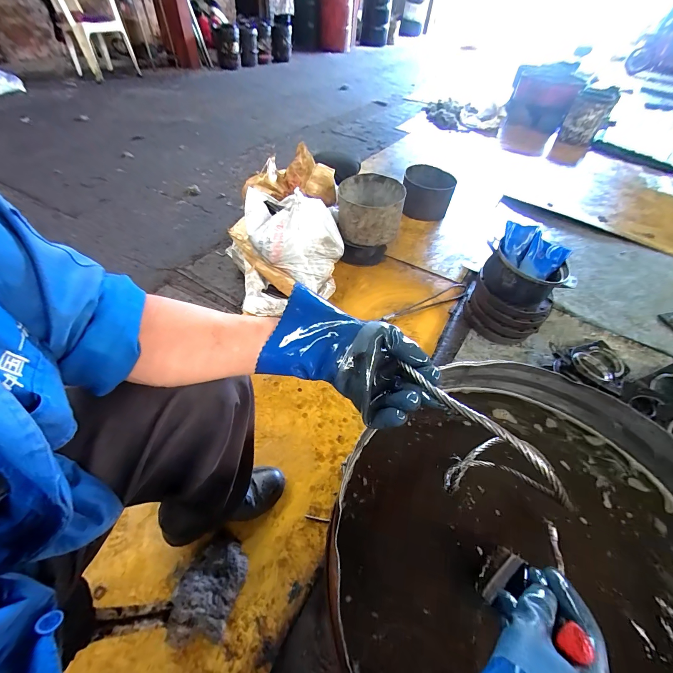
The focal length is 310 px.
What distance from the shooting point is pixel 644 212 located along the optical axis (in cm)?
175.0

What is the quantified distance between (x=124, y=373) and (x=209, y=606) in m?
0.572

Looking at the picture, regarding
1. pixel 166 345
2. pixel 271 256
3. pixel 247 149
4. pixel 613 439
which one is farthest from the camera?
pixel 247 149

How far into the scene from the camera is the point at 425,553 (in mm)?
439

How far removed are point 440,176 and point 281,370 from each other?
1.599 m

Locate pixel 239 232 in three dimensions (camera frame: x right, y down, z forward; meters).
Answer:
(-0.368, -0.396, 1.172)

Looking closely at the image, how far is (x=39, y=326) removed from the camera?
10.46 inches

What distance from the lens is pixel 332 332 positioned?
366mm

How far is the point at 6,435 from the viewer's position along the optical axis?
0.184 metres

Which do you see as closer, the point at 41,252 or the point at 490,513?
the point at 41,252

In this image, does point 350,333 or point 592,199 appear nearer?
point 350,333

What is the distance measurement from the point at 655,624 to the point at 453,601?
0.847ft

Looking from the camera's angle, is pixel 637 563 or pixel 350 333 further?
pixel 637 563

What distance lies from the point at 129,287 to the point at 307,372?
0.214 metres

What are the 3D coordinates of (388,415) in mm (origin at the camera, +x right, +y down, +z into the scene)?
(58, 88, 340)

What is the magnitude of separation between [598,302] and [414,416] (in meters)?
1.212

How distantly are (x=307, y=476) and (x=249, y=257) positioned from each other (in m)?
0.809

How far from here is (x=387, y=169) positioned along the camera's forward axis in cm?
189.3

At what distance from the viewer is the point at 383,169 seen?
1.924 meters

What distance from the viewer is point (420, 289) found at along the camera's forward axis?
1.328 metres

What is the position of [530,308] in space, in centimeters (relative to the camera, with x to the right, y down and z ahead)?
(62.6, -9.1, 99.2)

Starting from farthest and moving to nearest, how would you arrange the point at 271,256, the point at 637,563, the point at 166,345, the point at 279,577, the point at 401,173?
the point at 401,173
the point at 271,256
the point at 279,577
the point at 637,563
the point at 166,345

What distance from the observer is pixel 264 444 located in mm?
868
